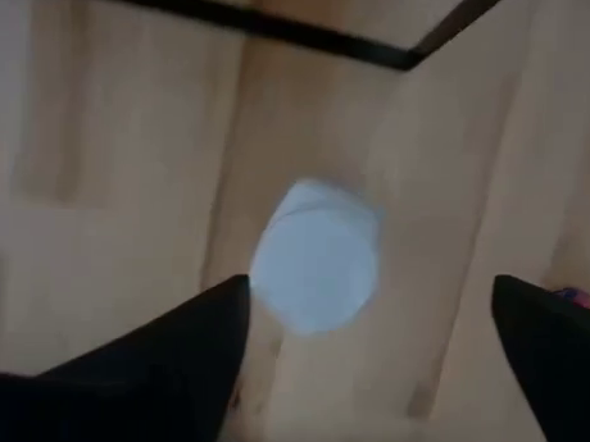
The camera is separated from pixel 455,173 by 21.0 cm.
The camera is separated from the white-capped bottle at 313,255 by 12.9 cm.
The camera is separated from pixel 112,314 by 21.9 cm.
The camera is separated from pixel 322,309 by 13.2 cm.
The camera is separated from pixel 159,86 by 20.3 cm.
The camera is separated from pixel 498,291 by 9.9 cm.
